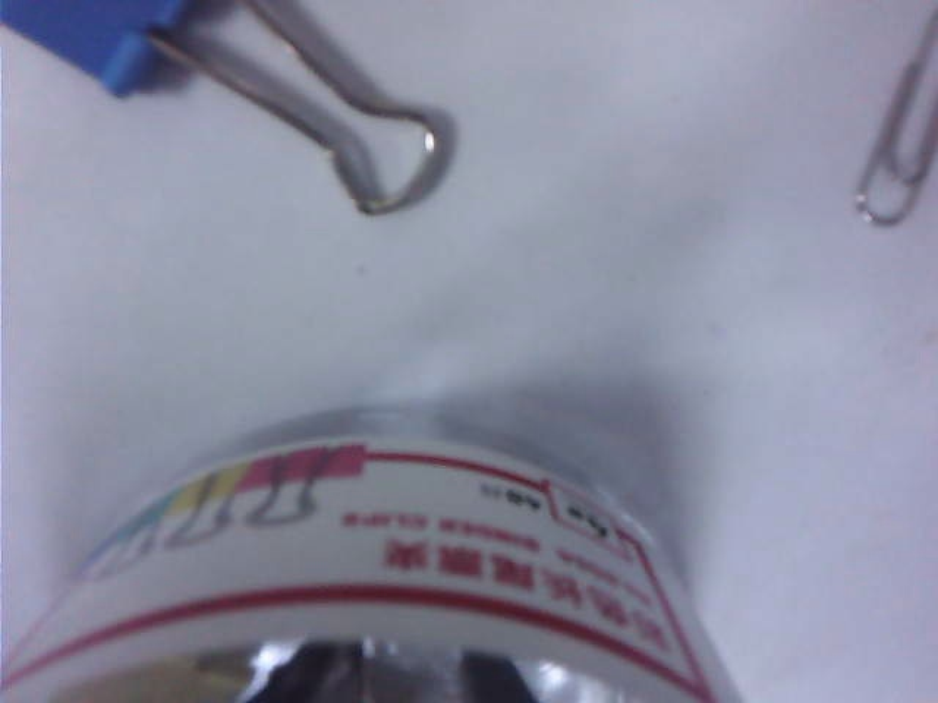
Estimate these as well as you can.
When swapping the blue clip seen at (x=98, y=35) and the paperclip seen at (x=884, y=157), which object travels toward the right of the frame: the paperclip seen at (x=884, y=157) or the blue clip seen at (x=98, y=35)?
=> the blue clip
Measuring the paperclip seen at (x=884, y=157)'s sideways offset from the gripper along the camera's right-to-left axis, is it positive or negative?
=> negative
